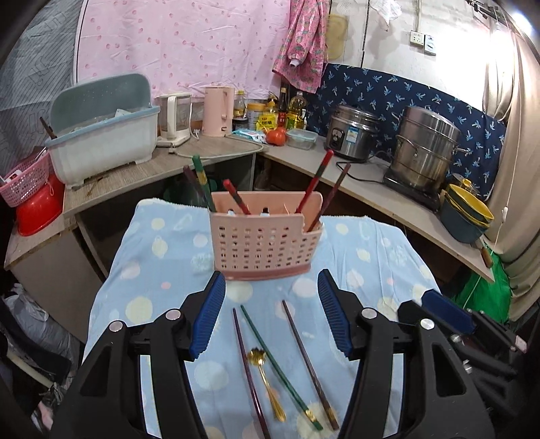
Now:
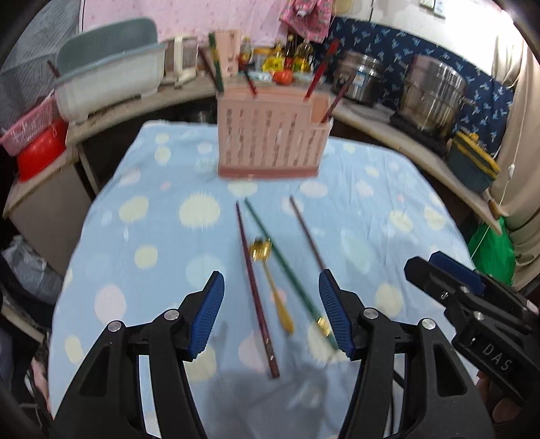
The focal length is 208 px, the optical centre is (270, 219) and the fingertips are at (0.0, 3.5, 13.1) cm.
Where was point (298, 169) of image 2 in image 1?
[291, 268]
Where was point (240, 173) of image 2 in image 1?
[235, 276]
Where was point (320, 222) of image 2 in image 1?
[310, 326]
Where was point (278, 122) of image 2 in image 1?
[270, 235]
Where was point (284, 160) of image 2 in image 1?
[276, 264]
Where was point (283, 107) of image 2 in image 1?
[275, 222]
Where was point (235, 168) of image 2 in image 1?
[230, 271]
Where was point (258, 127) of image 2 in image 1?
[250, 241]
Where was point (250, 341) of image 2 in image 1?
[250, 428]
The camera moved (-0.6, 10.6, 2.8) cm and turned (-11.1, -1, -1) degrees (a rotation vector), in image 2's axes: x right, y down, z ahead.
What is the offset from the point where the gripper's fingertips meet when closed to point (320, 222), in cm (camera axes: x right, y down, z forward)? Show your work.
Match in image 1: (310, 326)
Lens distortion: too large to triangulate
Depth by eye ≈ 30.0 cm
Right of the camera ≈ 7.4 cm
Down from the camera ≈ 0.4 cm
Offset = (right, down, depth) − fingertips = (7.4, 0.4, 30.0) − (0.0, 3.5, 13.1) = (7.4, -3.1, 16.9) cm
Between the fingers? no
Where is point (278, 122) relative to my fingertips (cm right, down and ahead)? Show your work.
Match in image 1: (270, 235)
Lens distortion: too large to triangulate
Depth by eye ≈ 28.1 cm
Right of the camera ≈ 1.3 cm
Down from the camera ≈ -14.2 cm
Offset = (right, down, depth) − fingertips = (1.3, -14.2, 28.1) − (0.0, 3.5, 13.1) = (1.3, -17.7, 15.0) cm
Between the fingers? no
